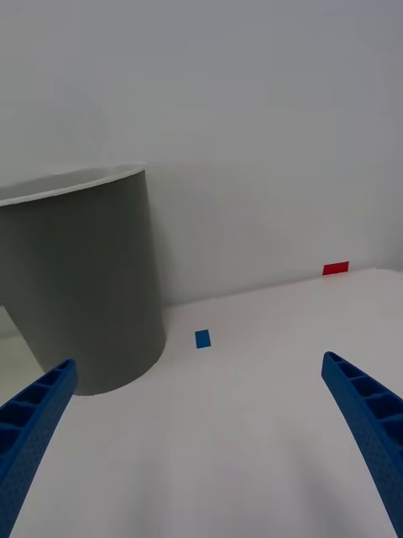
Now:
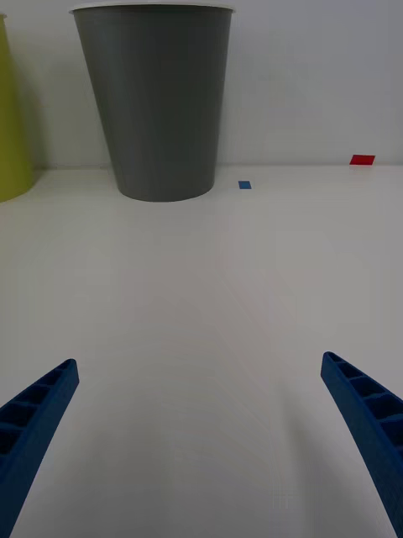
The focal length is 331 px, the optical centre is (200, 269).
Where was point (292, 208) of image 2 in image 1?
[262, 377]
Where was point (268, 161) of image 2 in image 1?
[229, 289]
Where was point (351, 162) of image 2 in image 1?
[323, 273]
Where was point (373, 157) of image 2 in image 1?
[347, 263]
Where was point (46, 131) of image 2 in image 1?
out of view
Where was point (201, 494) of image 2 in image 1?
out of view
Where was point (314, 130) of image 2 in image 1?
[274, 249]
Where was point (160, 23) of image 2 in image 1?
[46, 215]
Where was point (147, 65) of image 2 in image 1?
[41, 259]
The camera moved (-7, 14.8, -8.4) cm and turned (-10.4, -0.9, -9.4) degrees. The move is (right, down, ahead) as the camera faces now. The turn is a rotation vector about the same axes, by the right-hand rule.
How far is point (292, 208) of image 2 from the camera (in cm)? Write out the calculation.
Match in image 1: (262, 377)
Lens distortion: small
Corrected for the turn = (262, 377) rotated by (10.4, 0.9, 9.4) degrees = (252, 323)
Parallax in y = 323 - 208 = 115 px
Pixels from centre = 323 - 269 = 54 px
Depth = (focal length * move down - pixels from centre * move ahead) / parallax = (331 * 14.8 - 54 * (-8.4)) / 115 = (4898.8 - (-453.6)) / 115 = 5352.4 / 115 = 46.5 cm
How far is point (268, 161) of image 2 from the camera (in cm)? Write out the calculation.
Match in image 1: (229, 289)
Lens distortion: small
Corrected for the turn = (229, 289) rotated by (10.4, 0.9, 9.4) degrees = (236, 234)
Parallax in y = 234 - 161 = 73 px
Pixels from centre = 234 - 269 = -35 px
Depth = (focal length * move down - pixels from centre * move ahead) / parallax = (331 * 14.8 - (-35) * (-8.4)) / 73 = (4898.8 - 294) / 73 = 4604.8 / 73 = 63.1 cm
